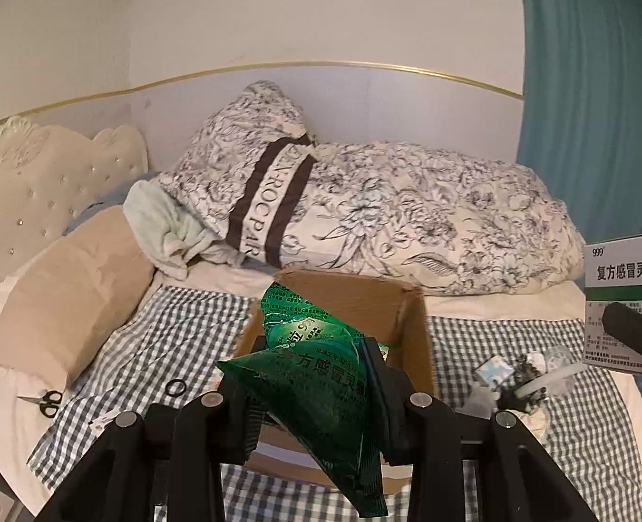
Euclidean distance the green foil sachet at pixel (x=321, y=388) to the checked blanket at pixel (x=169, y=340) (centimetres)	51.8
depth of the checked blanket at pixel (x=169, y=340) (centimetres)	49.5
the green foil sachet at pixel (x=321, y=388) depth estimate (centimetres)	8.2
the surface at (x=103, y=163) depth from viewpoint (centimetres)	109.7
the floral duvet at pixel (x=402, y=216) camera depth (centimetres)	64.2
